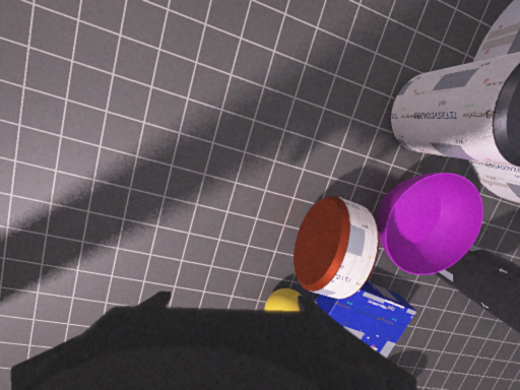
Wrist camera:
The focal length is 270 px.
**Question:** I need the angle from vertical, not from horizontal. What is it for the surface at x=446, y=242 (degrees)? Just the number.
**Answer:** 23

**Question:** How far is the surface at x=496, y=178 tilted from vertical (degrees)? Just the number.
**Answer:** 1

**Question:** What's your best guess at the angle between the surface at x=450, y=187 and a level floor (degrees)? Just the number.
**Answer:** 66

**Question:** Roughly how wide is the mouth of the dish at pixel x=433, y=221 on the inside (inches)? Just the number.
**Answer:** 4.0

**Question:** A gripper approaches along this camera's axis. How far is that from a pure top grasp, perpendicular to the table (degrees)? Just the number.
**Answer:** 18

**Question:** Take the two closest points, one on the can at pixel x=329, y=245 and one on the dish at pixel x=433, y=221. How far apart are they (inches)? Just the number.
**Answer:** 1.0

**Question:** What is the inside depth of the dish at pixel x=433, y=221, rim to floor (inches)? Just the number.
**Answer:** 1.4

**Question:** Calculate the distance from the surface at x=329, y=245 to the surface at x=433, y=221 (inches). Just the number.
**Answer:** 6.5

